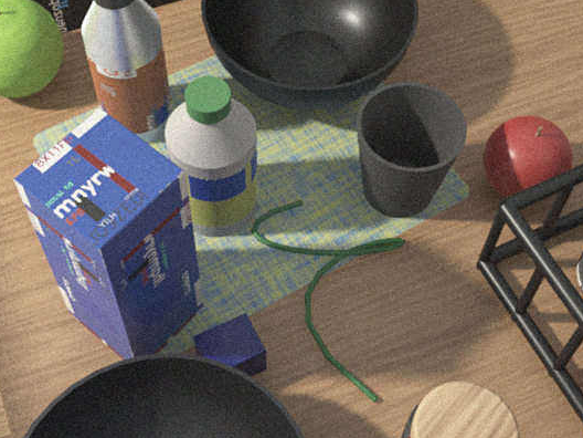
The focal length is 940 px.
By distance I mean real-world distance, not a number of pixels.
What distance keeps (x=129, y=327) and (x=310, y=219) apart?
0.185 meters

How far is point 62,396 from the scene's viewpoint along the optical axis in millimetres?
577

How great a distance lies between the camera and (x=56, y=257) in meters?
0.581

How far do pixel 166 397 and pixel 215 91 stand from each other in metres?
0.202

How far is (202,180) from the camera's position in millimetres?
643

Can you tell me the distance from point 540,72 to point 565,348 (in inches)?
10.98

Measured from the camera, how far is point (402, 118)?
71.0 centimetres

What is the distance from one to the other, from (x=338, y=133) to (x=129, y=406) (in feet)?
0.928

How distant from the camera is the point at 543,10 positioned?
2.744ft

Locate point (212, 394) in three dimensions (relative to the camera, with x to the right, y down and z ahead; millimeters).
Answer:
(-51, 113, 607)

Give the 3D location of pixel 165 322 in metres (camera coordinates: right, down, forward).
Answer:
(-0.085, 0.070, 0.635)

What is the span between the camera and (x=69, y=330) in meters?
0.668

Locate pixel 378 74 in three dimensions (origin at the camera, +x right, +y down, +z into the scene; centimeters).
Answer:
(6.5, -10.9, 70.4)

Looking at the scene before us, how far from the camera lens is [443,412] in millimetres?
516

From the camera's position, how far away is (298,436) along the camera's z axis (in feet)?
1.861

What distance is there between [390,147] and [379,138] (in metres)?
0.018

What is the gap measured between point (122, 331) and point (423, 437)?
206 mm

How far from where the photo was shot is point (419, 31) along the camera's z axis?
82.0 centimetres
